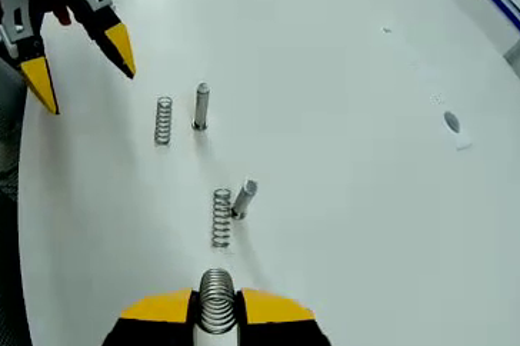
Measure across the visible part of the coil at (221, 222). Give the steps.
Real size: about 5.3 cm
Endpoints: (221, 189), (221, 246)
Size in pixels = 246 - 189 = 57 px
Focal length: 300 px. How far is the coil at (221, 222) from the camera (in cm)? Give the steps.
Depth = focal length * real size / size in pixels = 300 * 5.3 / 57 = 27.9 cm
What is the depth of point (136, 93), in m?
0.33
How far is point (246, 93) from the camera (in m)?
0.34
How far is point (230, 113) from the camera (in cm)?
32.7
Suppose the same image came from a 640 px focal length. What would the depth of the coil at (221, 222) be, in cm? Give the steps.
Depth = focal length * real size / size in pixels = 640 * 5.3 / 57 = 59.5 cm
